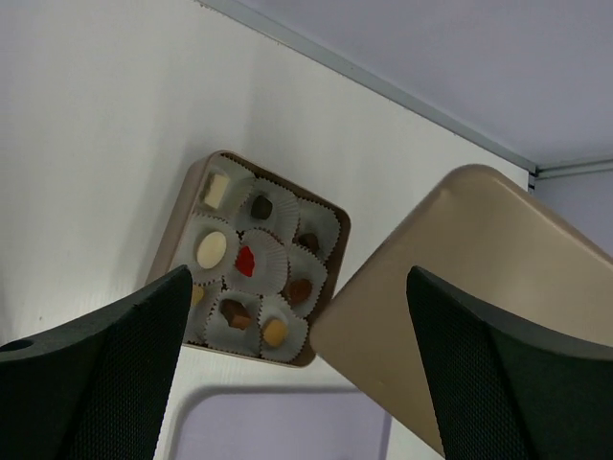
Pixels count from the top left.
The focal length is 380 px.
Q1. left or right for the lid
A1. Right.

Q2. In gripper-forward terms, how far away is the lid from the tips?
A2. 2.4 inches.

